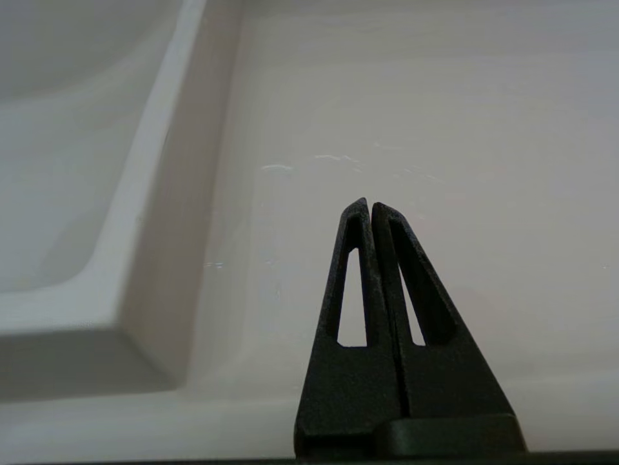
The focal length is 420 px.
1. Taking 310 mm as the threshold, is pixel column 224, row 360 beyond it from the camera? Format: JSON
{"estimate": false}
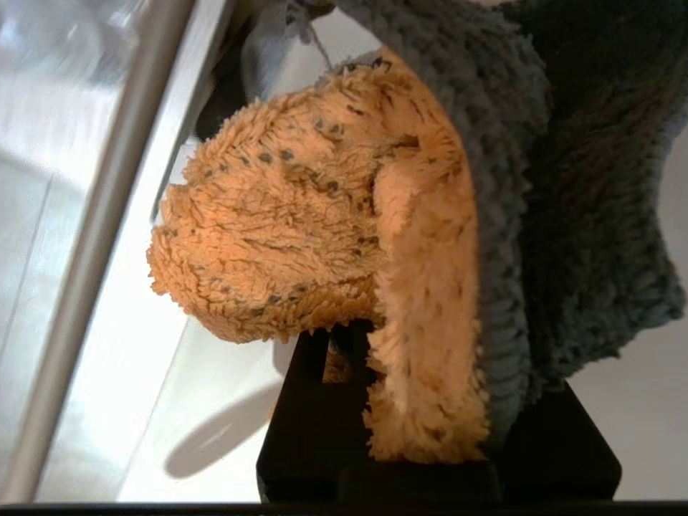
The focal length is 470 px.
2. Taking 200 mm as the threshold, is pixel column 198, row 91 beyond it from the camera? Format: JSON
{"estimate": false}
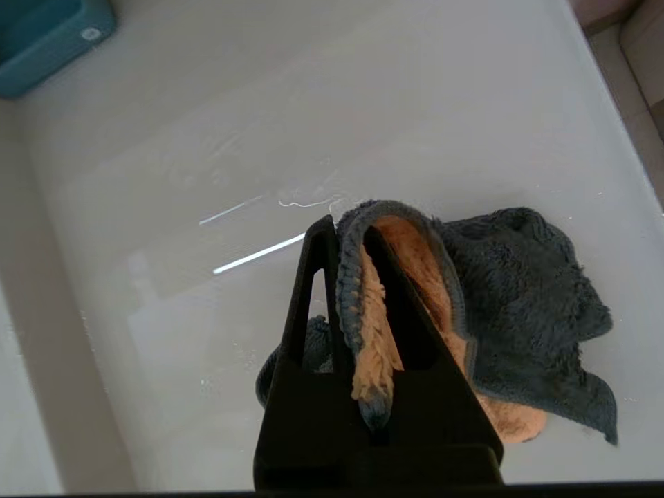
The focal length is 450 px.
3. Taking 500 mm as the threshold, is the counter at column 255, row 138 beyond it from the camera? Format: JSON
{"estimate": false}
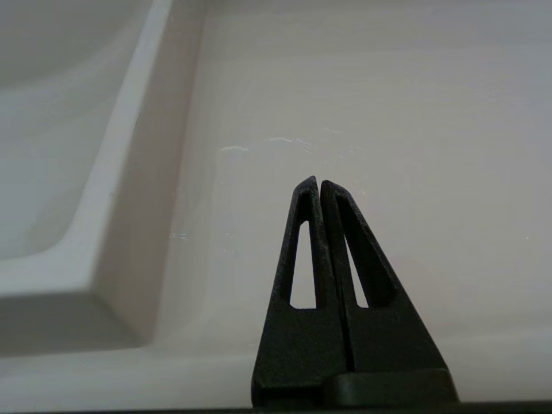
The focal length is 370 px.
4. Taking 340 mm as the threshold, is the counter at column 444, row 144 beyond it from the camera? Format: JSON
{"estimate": false}
